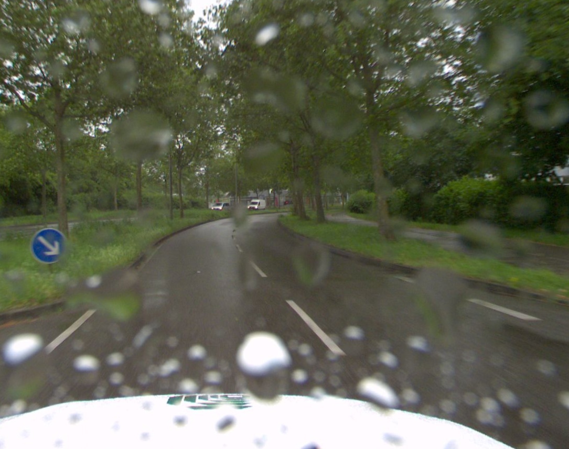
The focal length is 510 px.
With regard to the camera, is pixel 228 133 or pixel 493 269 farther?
pixel 228 133

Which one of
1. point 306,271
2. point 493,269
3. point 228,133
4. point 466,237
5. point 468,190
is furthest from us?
point 228,133

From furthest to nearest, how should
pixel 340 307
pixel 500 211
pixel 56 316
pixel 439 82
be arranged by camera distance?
pixel 500 211
pixel 439 82
pixel 340 307
pixel 56 316

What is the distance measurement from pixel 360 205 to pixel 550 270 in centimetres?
5663

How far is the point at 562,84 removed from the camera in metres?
22.0

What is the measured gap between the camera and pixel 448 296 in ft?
29.8

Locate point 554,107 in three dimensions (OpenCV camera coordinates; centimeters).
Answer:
(1015, -455, 2159)

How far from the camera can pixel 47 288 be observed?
793 cm

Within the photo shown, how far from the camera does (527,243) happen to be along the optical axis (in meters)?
18.1

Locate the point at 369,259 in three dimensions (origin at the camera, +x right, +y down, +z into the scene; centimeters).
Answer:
(215, 92, 1439)

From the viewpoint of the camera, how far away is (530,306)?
8281 mm

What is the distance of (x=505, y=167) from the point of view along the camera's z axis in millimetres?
25990

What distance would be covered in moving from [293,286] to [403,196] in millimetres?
38595

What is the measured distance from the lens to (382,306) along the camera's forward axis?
8008 mm

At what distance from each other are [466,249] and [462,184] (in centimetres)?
2035

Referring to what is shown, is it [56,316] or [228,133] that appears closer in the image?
[56,316]

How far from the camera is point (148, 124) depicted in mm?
21575

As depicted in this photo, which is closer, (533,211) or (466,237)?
(466,237)

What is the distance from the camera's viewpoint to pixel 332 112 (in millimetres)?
31539

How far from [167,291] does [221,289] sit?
99 cm

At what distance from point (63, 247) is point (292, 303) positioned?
403cm

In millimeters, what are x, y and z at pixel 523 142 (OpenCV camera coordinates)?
(8980, -3178, 21446)

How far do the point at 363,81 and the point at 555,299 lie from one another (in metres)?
9.91
